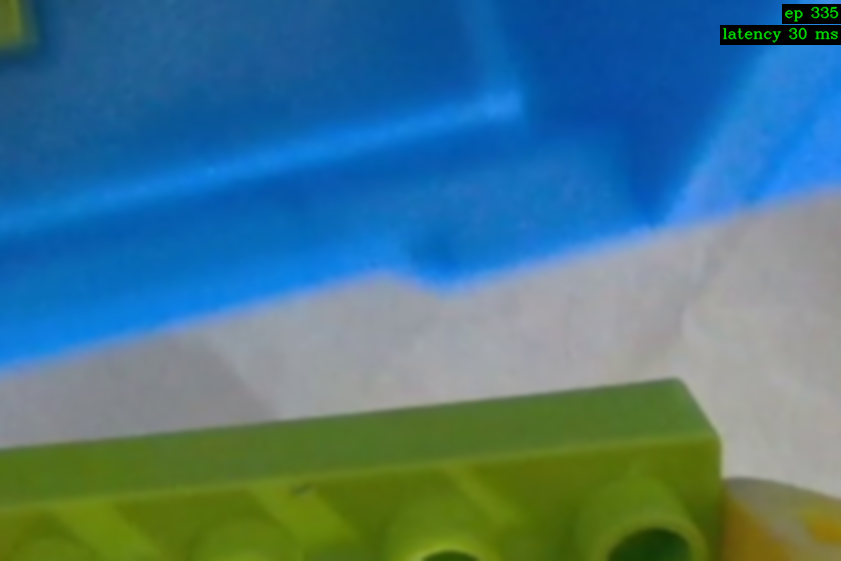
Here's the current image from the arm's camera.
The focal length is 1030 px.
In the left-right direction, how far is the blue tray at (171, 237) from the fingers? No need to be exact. Left 0.02m.
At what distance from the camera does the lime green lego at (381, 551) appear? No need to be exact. About 0.09m.
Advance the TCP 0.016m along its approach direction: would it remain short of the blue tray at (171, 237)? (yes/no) Yes.
